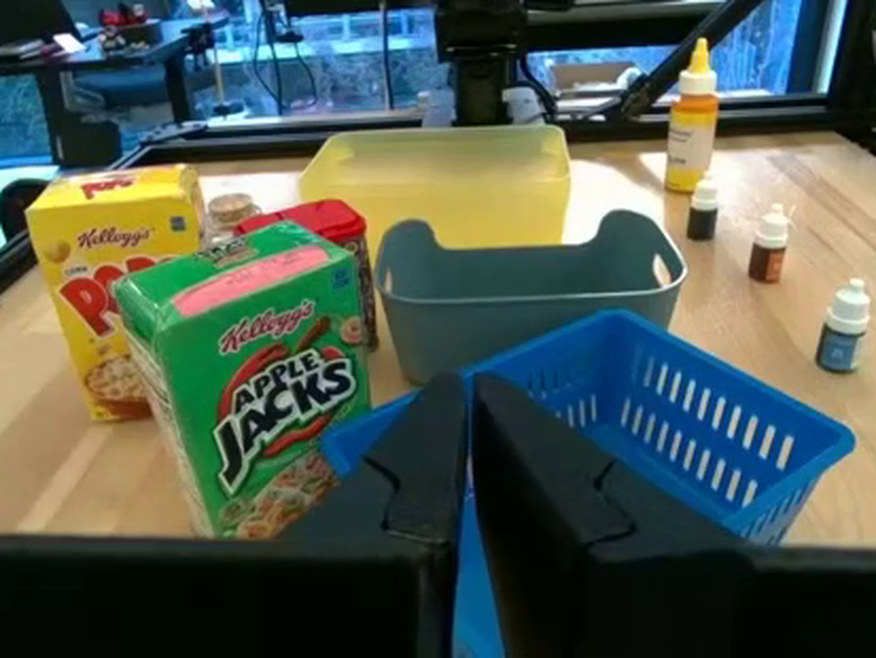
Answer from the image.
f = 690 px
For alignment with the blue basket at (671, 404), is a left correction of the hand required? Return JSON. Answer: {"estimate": false}
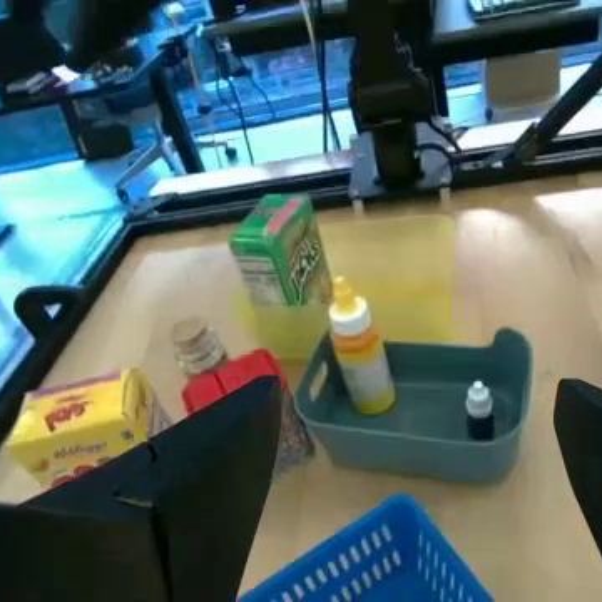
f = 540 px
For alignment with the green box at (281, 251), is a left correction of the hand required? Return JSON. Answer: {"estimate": true}
